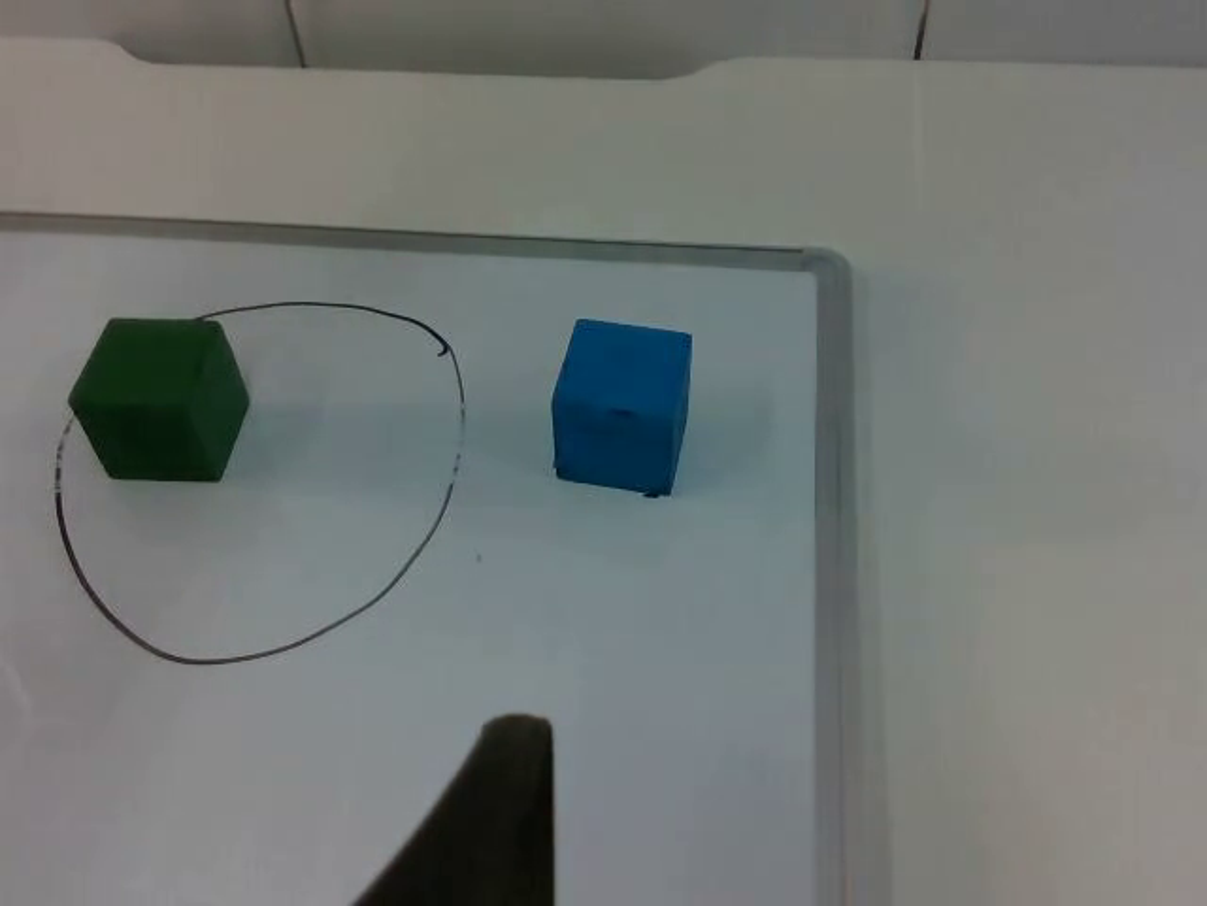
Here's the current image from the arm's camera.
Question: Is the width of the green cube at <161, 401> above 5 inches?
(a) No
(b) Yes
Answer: a

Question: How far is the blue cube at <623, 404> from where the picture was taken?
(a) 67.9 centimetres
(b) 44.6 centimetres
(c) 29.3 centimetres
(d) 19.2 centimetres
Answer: b

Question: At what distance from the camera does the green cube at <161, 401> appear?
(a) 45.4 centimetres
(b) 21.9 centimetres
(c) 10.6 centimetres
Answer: a

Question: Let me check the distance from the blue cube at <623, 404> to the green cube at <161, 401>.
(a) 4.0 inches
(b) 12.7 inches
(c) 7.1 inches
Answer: c

